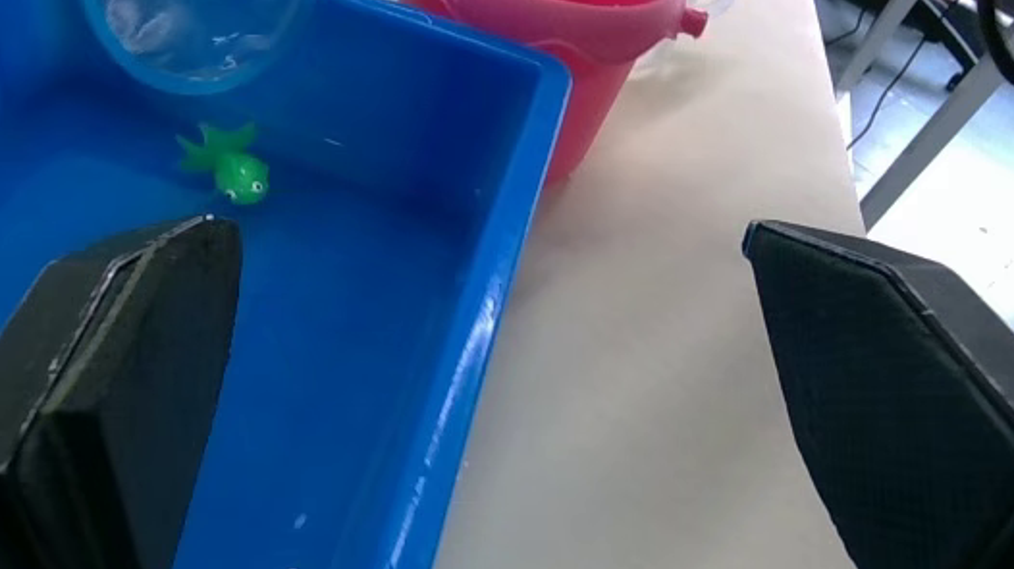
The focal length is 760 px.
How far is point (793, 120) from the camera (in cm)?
43.1
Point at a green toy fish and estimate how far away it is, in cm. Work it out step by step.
Location: (238, 174)
Opposite edges: (182, 163), (263, 163)
Size in the image = 263 − 182 = 81 px
True size ≈ 2.7 cm
Distance from the camera = focal length × true size / size in the image = 760 × 2.7 / 81 = 25.3 cm
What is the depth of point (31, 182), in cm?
23.8
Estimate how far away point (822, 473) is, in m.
0.083
